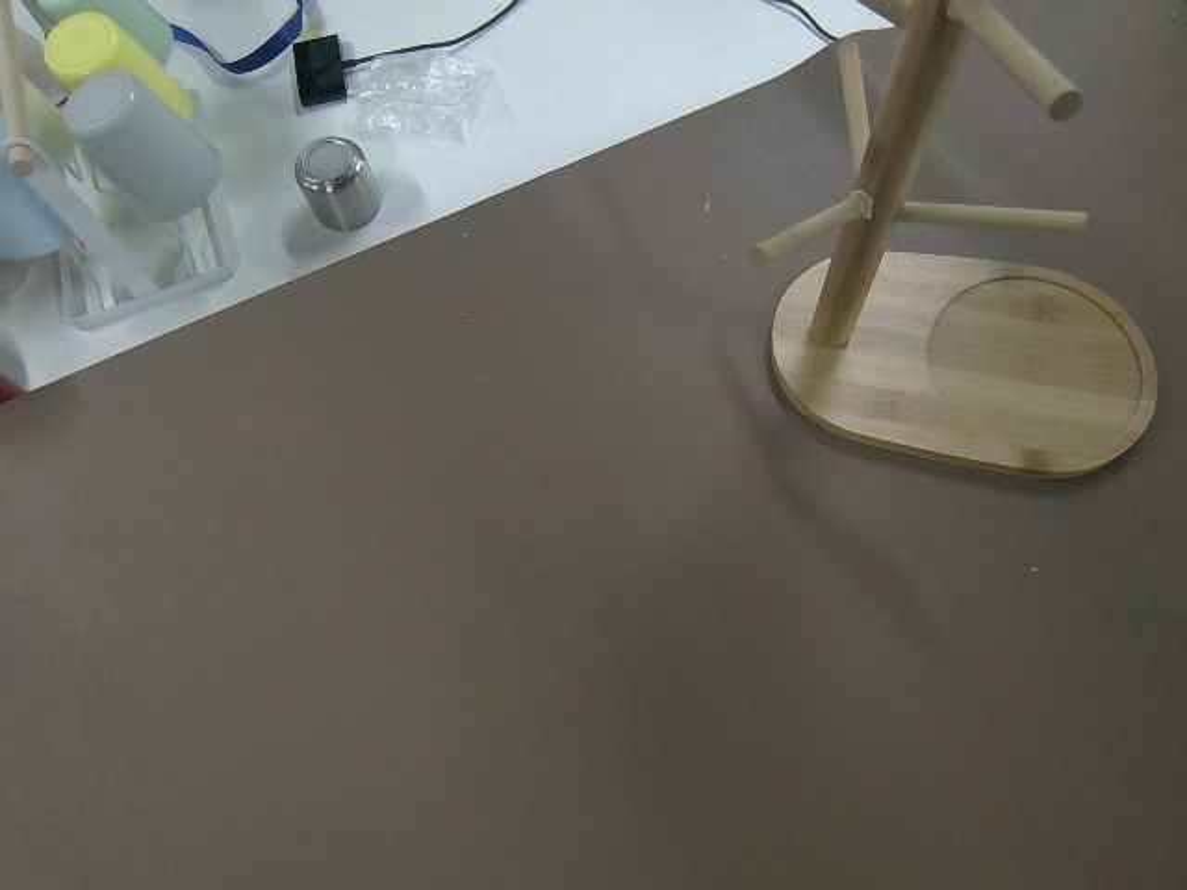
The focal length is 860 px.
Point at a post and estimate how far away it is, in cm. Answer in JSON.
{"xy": [930, 54], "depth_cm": 32.2}
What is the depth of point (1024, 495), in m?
0.481
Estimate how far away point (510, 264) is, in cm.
56.5
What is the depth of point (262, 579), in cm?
48.9
